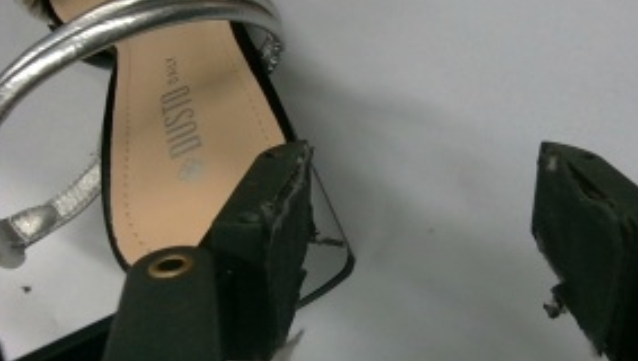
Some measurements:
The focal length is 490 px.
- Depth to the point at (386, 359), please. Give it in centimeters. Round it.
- 15 cm
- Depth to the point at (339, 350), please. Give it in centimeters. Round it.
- 16 cm
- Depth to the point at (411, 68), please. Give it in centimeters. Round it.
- 20 cm
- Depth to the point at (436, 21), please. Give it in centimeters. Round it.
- 20 cm
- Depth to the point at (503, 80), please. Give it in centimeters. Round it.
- 19 cm
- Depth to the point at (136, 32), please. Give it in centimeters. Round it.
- 12 cm
